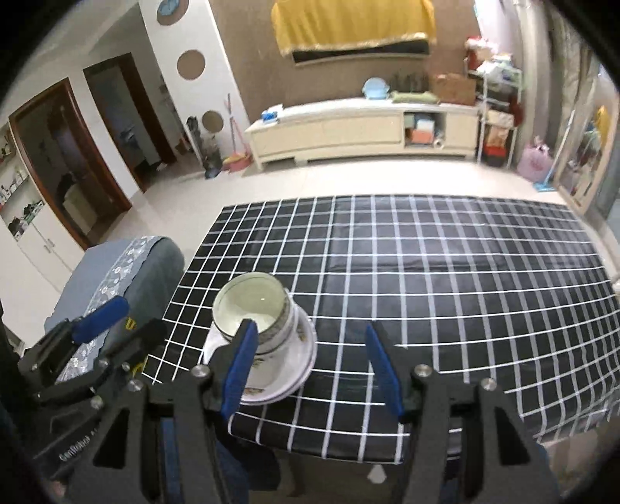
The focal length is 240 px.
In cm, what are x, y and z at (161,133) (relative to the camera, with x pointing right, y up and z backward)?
(-206.9, 180.2, -242.0)

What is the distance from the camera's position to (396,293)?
42.6 centimetres

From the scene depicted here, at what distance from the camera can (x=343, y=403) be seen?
1.053 feet

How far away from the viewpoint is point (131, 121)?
7.301ft

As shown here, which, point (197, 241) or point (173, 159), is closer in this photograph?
point (197, 241)

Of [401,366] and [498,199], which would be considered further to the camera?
[498,199]

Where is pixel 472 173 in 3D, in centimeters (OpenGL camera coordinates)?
(115.6, 65.2, -132.6)

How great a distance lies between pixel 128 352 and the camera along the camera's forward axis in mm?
111

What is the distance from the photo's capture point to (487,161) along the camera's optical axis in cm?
133.7

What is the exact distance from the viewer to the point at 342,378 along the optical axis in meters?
0.347

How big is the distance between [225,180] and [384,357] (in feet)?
7.058

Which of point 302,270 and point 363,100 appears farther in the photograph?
point 363,100

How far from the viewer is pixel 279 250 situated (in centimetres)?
56.5

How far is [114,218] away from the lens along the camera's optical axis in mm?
2270

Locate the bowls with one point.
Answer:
(256,310)

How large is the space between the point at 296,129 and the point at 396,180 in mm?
808

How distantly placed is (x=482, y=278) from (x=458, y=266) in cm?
6.0

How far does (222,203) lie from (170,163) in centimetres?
212.6
